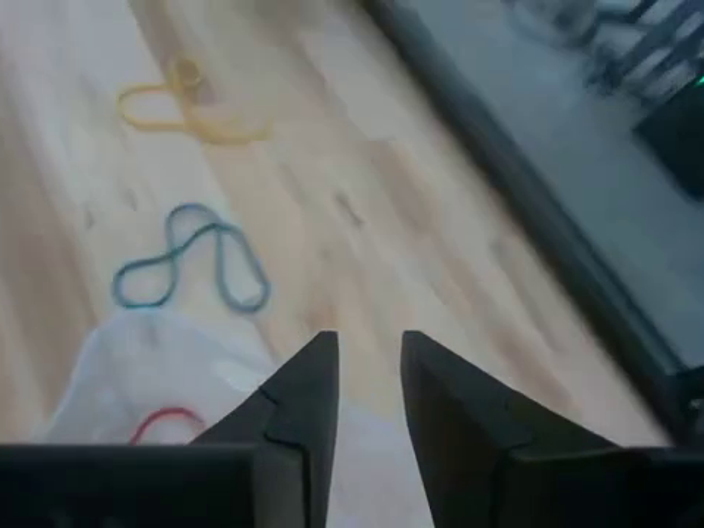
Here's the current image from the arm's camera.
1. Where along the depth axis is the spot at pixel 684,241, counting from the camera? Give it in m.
2.194
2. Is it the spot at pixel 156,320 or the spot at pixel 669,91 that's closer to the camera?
spot at pixel 156,320
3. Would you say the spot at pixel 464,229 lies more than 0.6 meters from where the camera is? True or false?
false
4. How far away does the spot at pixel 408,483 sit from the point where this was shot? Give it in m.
0.264
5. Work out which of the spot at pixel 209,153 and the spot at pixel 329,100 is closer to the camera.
spot at pixel 209,153
